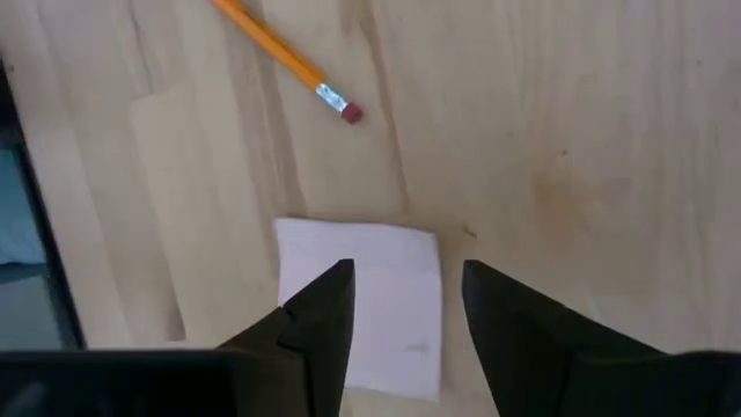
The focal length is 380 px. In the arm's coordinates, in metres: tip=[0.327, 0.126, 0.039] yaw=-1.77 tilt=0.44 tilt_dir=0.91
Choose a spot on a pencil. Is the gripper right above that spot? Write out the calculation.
Pencil: at (258, 30)
Spot straight below the gripper: (441, 239)
Offset right in the image ≈ -0.077 m
Offset up in the image ≈ 0.084 m
Image right, in the arm's axes = (cos(yaw), sin(yaw)) = (cos(-1.77), sin(-1.77)) = (-0.198, -0.980)
Image up, in the arm's axes = (-sin(yaw), cos(yaw)) = (0.980, -0.198)
Move = offset right × image right + offset up × image up = -0.077 × (-0.198, -0.980) + 0.084 × (0.980, -0.198) = (0.098, 0.059) m
Target = tip + move = (0.327, 0.126) + (0.098, 0.059) = (0.425, 0.185) m
Distance to move = √(0.098² + 0.059²) = 0.114 m
Lined up (within 0.02 m)? 0.114 ≥ 0.02, so no
